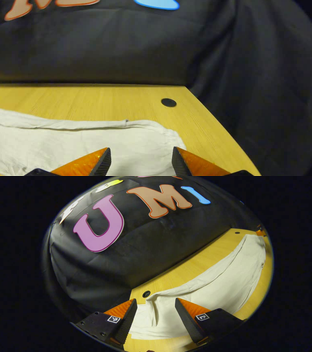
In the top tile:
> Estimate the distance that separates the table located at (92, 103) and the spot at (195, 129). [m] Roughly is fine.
Measured in 3D, the distance from the table located at (92, 103) to the spot at (195, 129) is 0.31 m.
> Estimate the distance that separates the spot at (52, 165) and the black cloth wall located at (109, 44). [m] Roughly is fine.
Measured in 3D, the distance from the spot at (52, 165) to the black cloth wall located at (109, 44) is 0.40 m.
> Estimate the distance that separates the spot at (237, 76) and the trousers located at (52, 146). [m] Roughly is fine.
Measured in 3D, the distance from the spot at (237, 76) to the trousers located at (52, 146) is 0.79 m.
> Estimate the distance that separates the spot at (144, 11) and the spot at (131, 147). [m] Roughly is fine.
Measured in 3D, the distance from the spot at (144, 11) to the spot at (131, 147) is 0.44 m.
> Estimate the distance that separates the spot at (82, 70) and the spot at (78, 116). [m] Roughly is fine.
Measured in 3D, the distance from the spot at (82, 70) to the spot at (78, 116) is 0.20 m.
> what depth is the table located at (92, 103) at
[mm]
The table located at (92, 103) appears at a camera distance of 350 mm.
